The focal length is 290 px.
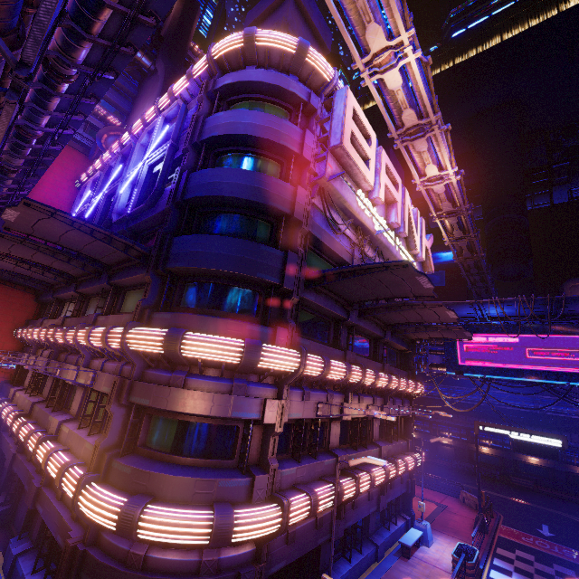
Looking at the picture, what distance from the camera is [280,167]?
1288 cm

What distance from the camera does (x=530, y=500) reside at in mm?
29812

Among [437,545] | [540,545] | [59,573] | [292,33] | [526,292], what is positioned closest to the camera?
[59,573]

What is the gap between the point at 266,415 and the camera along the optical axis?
31.2 feet

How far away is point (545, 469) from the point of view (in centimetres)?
3628

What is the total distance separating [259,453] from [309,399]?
9.29 ft

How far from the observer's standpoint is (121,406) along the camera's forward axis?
9766 millimetres

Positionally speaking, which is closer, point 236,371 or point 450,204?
point 236,371

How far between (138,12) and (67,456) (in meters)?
14.8

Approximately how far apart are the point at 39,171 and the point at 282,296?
59.1 ft

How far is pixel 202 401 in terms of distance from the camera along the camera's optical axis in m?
8.97

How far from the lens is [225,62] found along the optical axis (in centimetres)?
1366

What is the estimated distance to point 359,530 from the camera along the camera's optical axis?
1548 cm

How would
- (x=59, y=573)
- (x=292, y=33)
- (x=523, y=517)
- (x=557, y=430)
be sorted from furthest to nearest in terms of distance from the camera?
(x=557, y=430) > (x=523, y=517) > (x=292, y=33) > (x=59, y=573)

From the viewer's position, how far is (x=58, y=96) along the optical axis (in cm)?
1105

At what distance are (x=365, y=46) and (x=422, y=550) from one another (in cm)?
2744

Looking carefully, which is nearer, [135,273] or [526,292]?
[135,273]

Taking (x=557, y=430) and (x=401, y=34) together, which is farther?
(x=557, y=430)

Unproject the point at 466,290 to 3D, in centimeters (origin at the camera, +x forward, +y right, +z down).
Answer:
(5816, 3553, 27)

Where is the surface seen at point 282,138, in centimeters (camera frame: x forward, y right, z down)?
(1230, -29, -640)

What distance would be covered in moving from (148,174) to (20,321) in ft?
59.0

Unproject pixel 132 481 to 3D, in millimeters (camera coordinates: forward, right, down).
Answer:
(8438, -4575, 5603)

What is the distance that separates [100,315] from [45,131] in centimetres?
871
